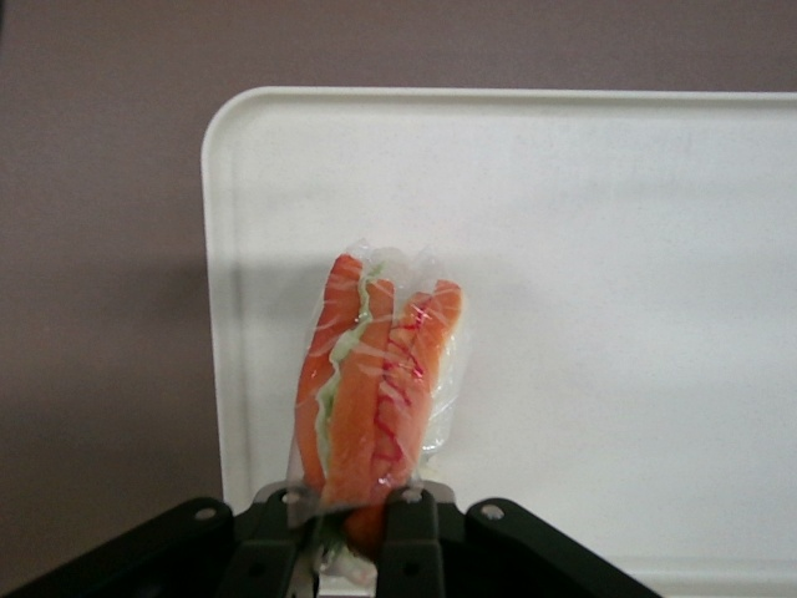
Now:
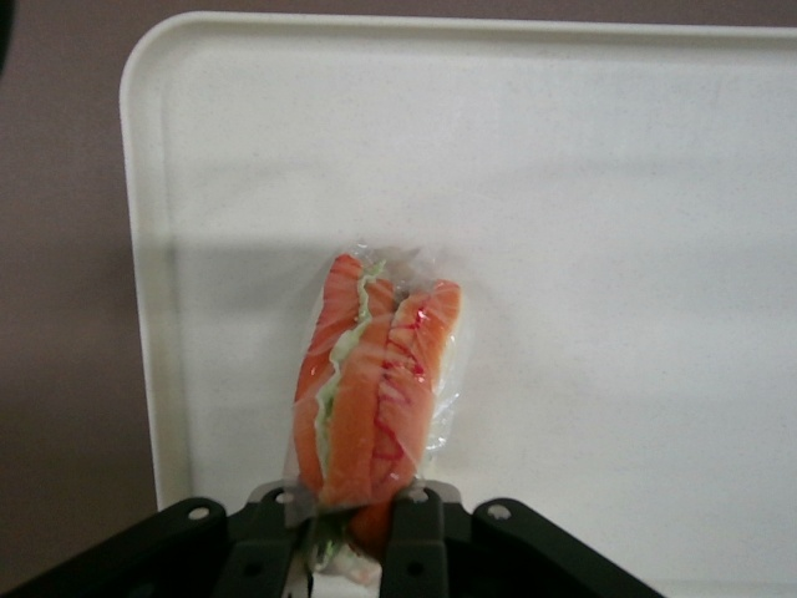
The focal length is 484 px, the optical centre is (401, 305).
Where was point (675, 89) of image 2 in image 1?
[655, 139]
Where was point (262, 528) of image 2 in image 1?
on the gripper
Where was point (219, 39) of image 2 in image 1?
[281, 106]
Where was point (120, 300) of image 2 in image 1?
[194, 318]
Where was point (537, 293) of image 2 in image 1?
[543, 309]
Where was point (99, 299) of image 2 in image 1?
[176, 317]
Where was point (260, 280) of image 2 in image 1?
[312, 301]
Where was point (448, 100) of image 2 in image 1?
[468, 151]
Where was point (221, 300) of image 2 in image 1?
[278, 318]
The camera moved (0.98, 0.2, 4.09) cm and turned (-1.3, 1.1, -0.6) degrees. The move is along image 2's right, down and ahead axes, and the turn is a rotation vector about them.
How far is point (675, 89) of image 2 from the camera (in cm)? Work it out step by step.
In image 1: (655, 139)
Lens distortion: small
Without the rotation = (655, 139) rotated by (1.3, -1.1, 0.6) degrees = (647, 131)
Parallax in y = 131 - 89 = 42 px
Pixels from centre = 131 - 305 = -174 px
Depth = (focal length * move down - pixels from centre * move ahead) / parallax = (484 * 0.2 - (-174) * 4.09) / 42 = (96.8 - (-711.66)) / 42 = 808.46 / 42 = 19.2 cm
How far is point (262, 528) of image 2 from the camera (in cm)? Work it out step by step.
In image 1: it moves with the camera, so can't triangulate
Depth by eye: about 10.5 cm
